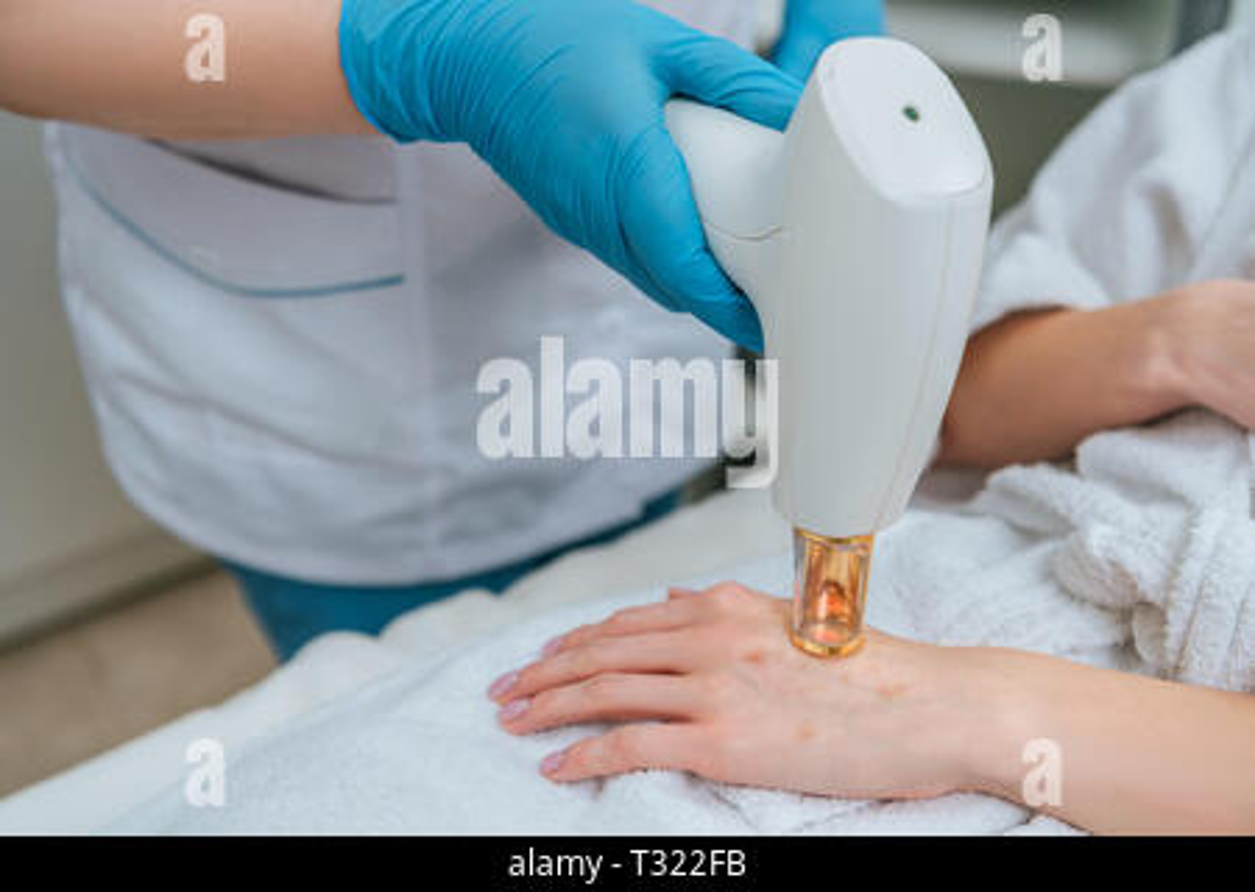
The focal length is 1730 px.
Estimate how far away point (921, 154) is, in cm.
51.8
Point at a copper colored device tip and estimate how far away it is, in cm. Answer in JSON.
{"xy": [829, 592], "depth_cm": 64.4}
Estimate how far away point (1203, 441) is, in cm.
74.5
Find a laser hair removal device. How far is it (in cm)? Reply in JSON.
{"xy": [852, 291], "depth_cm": 53.1}
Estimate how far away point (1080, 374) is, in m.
0.785
